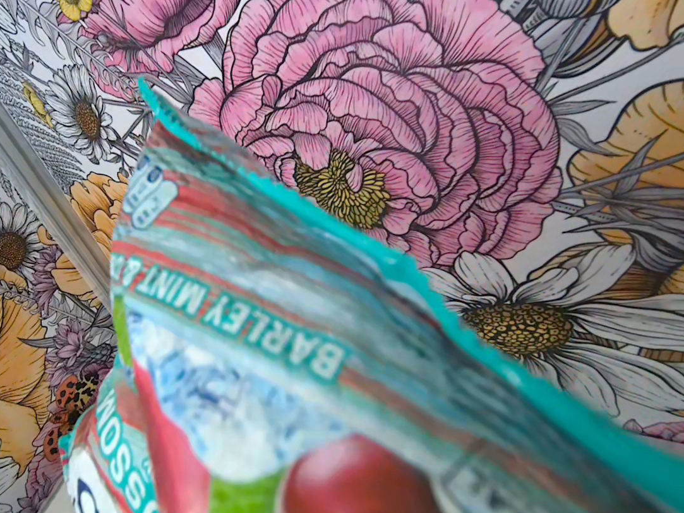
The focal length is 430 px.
For this photo, is the spot at (604,390) or the spot at (566,137) closer to the camera?
Answer:
spot at (566,137)
Along the viewing direction, how far away is the spot at (535,62), in centimetres? Just the number.
Answer:
34.1
The spot at (669,469) — depth, in centimetres? Just the number.
Answer:
7.5
how far away is the spot at (402,72) from the camera in this shot
I need it in centimetres. Just the number.
Answer:
36.4
Where along the depth axis is the spot at (180,95), counting from the camera, in centimetres? Just the number.
Answer:
43.0
Give me the range from the camera to the spot at (212,25). I need it in centimetres. Just the number.
Answer:
37.6
